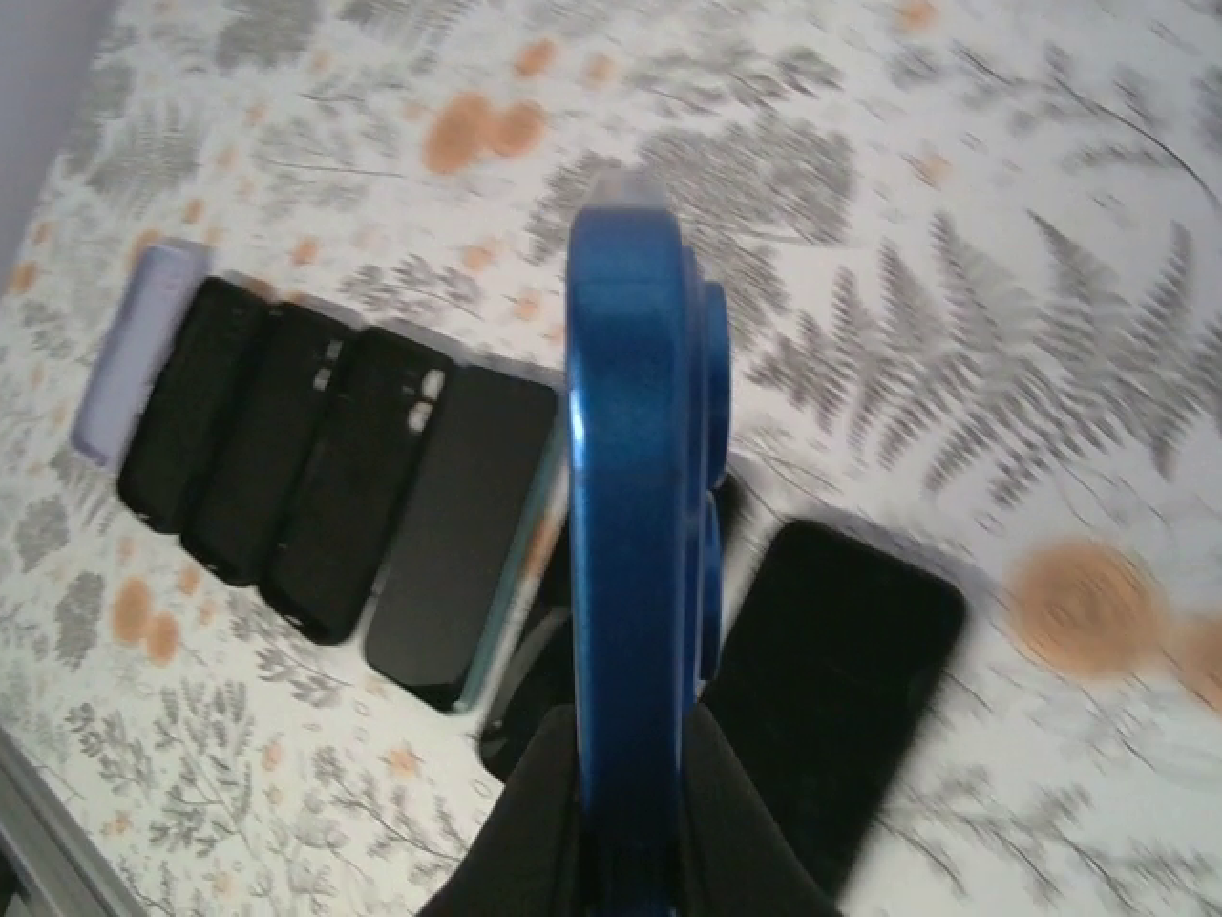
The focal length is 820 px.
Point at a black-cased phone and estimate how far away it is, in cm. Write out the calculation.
Position in the image: (201, 377)
Edges: (143, 518), (239, 287)
Apparent size = √((239 - 143)² + (518 - 287)²) = 250 px
Physical size ≈ 15.0 cm
Distance from the camera = focal length × physical size / apparent size = 820 × 15.0 / 250 = 49.2 cm
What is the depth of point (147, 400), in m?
0.508
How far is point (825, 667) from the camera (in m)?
0.268
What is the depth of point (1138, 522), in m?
0.239
